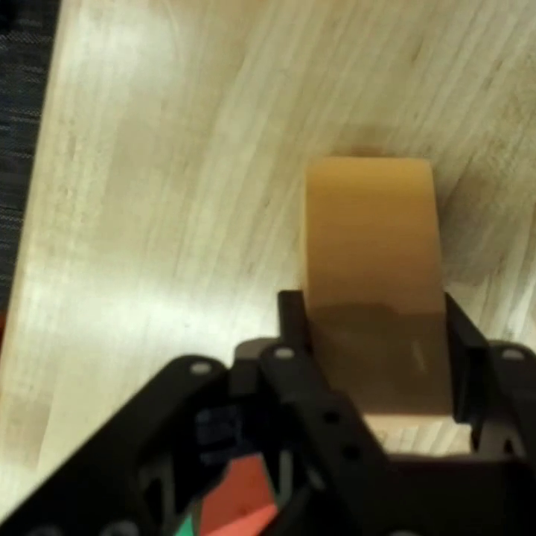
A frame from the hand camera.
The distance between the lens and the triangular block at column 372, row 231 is 15.3 cm.
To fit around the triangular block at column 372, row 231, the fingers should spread 3.8 cm.
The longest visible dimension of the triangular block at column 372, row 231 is 7.6 cm.
